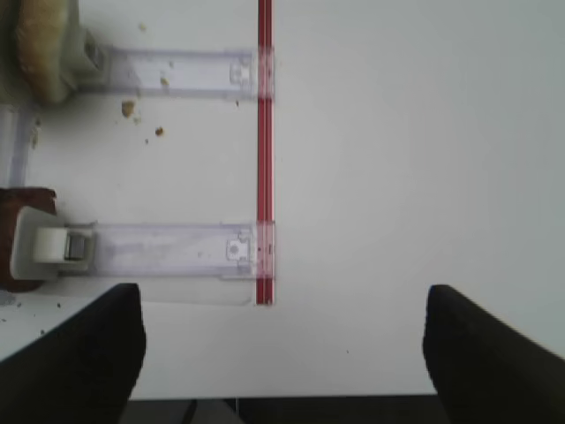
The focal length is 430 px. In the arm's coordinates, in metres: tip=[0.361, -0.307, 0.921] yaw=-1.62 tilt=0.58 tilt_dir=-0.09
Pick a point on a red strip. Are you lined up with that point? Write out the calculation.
Red strip: at (266, 287)
Going straight down, the gripper lands at: (274, 298)
Error right in the image ≈ -0.005 m
Error up in the image ≈ 0.008 m
Image right, in the arm's axes = (cos(yaw), sin(yaw)) = (cos(-1.62), sin(-1.62)) = (-0.049, -0.999)
Image up, in the arm's axes = (-sin(yaw), cos(yaw)) = (0.999, -0.049)
Move = error right × image right + error up × image up = -0.005 × (-0.049, -0.999) + 0.008 × (0.999, -0.049) = (0.008, 0.005) m
New position = tip + move = (0.361, -0.307) + (0.008, 0.005) = (0.369, -0.302) m
Distance to move = √(0.008² + 0.005²) = 0.009 m
Lined up (within 0.02 m)? 0.009 < 0.02, so yes
